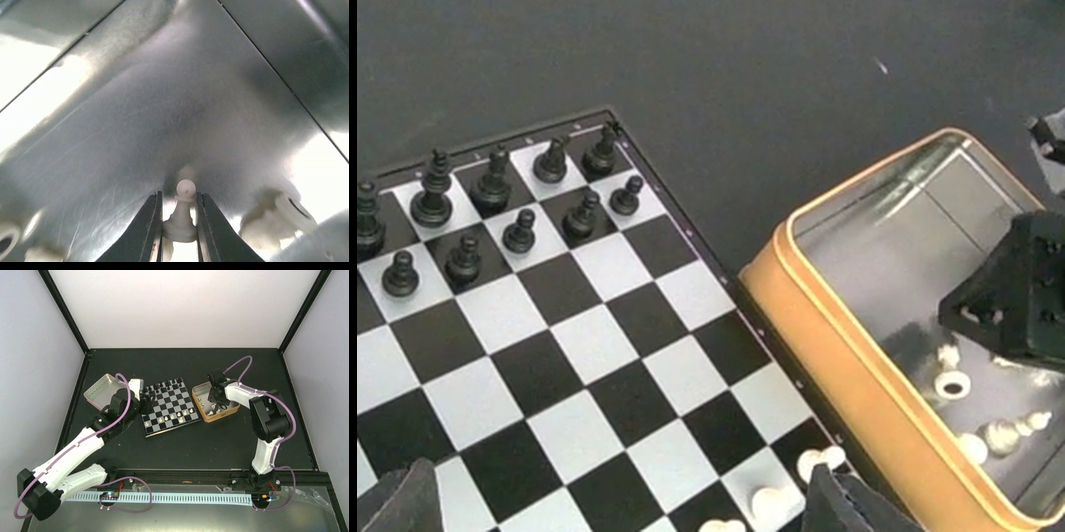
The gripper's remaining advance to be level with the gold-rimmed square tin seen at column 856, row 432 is 22 cm.
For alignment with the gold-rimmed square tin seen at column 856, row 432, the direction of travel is right.
